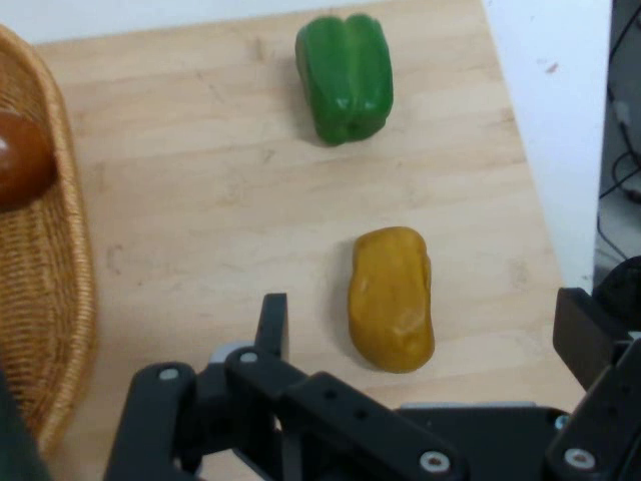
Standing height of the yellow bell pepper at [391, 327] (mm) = 49
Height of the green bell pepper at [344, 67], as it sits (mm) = 64
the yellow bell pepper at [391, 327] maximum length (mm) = 89
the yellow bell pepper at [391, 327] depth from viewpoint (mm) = 363
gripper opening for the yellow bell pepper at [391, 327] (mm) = 49
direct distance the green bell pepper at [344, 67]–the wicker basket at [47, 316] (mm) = 261
